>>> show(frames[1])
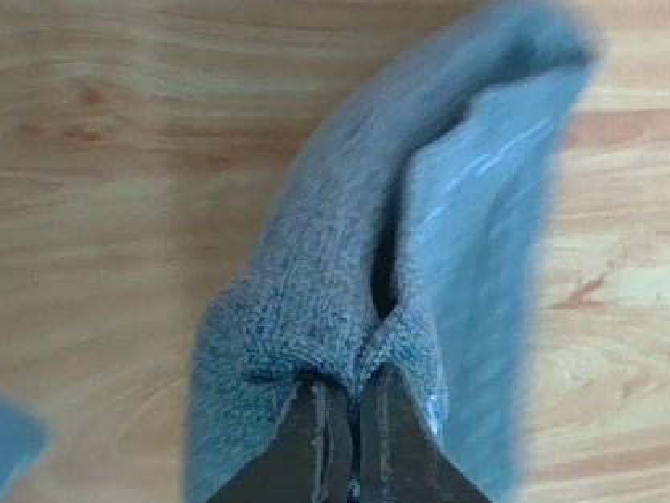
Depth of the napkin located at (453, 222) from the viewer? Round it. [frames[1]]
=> 0.34 metres.
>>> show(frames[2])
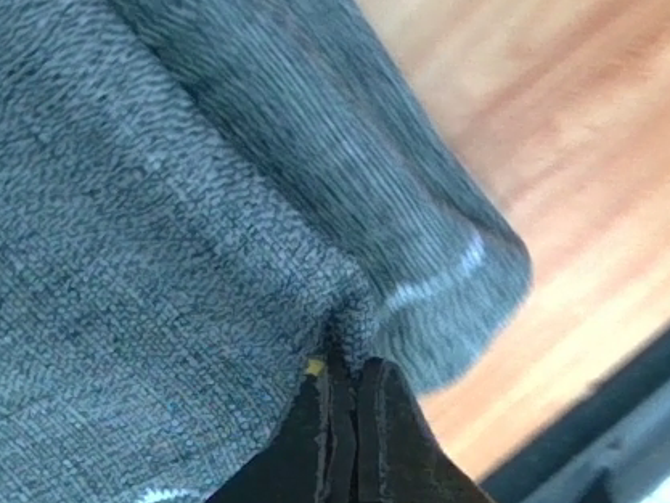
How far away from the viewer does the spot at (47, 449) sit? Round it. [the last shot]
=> 0.17 metres.
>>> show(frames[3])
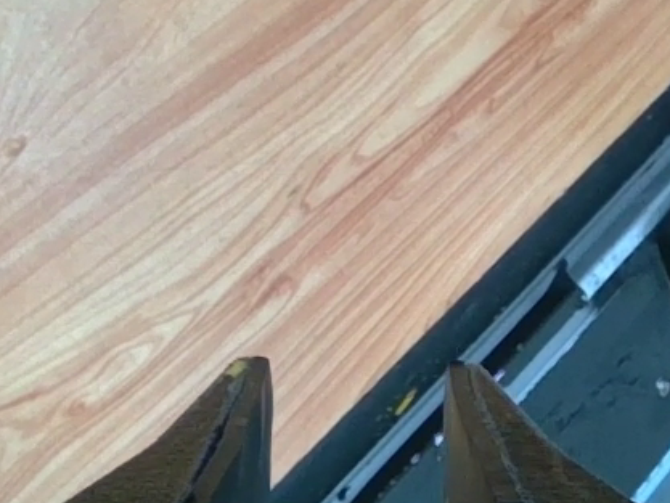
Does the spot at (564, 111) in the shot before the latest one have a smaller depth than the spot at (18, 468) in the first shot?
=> Yep.
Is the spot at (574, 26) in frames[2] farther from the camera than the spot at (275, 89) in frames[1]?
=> Nope.
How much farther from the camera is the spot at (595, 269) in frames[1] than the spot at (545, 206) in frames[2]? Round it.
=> 0.20 metres.
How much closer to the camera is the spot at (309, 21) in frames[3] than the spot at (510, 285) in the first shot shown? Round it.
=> 0.05 metres.
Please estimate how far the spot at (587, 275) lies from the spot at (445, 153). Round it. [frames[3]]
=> 0.10 metres.
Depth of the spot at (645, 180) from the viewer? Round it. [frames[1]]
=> 0.38 metres.
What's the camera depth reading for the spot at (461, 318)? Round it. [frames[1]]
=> 0.36 metres.
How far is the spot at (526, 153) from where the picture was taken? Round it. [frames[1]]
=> 0.35 metres.
